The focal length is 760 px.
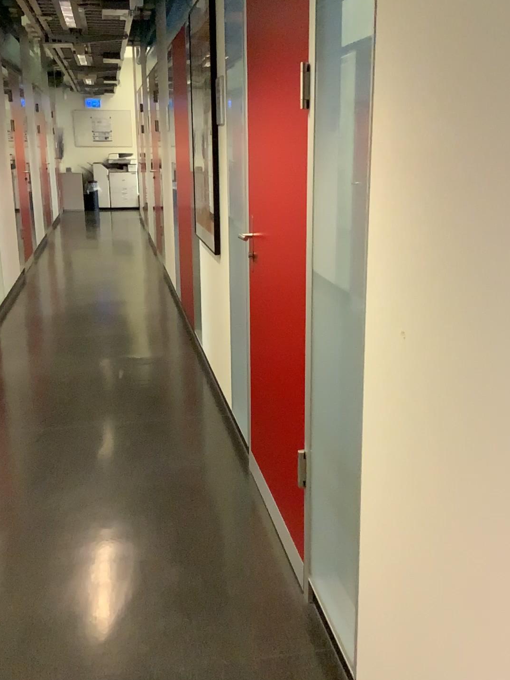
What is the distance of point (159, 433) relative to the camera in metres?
3.79

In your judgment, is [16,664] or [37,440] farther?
[37,440]

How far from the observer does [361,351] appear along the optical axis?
1.75 meters

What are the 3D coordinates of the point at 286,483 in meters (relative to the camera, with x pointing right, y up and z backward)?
(0.11, -0.52, -2.74)

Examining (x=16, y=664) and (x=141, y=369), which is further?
(x=141, y=369)

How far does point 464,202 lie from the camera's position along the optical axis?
119cm

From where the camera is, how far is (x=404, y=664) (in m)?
1.56

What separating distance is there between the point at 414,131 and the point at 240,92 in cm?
173

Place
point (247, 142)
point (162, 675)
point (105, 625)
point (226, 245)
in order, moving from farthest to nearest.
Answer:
1. point (226, 245)
2. point (247, 142)
3. point (105, 625)
4. point (162, 675)

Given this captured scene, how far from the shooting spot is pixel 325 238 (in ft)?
6.70

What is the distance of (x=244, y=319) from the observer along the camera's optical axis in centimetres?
314

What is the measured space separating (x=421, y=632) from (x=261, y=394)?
5.17ft

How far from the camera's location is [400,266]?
4.87 feet

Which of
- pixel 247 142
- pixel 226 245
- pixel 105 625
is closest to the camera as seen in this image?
pixel 105 625

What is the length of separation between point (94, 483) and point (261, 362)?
935 mm

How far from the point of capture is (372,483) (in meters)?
1.73

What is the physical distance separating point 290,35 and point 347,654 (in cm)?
180

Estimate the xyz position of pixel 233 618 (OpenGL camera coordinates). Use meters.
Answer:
(-0.07, -0.85, -2.34)

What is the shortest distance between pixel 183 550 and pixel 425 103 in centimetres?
190

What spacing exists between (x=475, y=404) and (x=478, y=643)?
0.38 meters

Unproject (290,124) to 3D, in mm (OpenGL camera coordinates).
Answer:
(117, 713, -2491)

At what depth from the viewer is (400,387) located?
1523 mm
